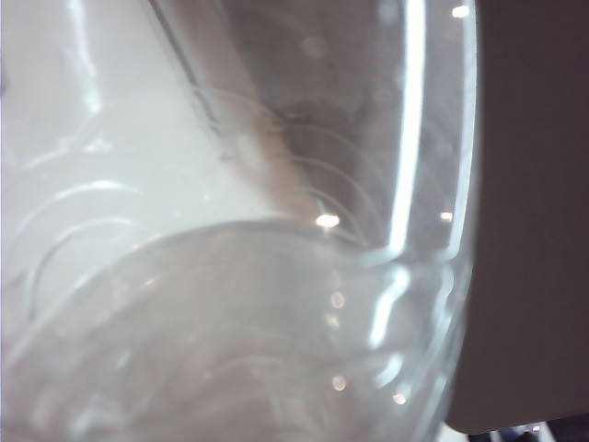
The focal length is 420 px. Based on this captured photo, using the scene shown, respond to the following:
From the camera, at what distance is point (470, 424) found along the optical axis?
47.8cm

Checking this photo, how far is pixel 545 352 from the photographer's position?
0.418m

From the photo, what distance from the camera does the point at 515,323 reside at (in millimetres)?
424

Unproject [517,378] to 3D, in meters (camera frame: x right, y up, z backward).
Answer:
(0.227, -0.166, -0.438)

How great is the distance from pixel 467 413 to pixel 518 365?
8.9 cm

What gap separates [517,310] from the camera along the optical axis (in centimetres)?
41.9

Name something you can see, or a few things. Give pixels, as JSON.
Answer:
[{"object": "bottle", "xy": [239, 277]}]

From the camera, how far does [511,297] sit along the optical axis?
0.419 metres

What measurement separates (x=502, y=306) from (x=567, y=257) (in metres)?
0.078

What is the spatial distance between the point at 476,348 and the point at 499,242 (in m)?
0.124

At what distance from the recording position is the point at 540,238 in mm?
387

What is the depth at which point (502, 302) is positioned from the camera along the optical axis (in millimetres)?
424

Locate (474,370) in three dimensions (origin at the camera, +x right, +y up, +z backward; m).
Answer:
(0.190, -0.164, -0.457)

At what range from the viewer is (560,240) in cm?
38.1
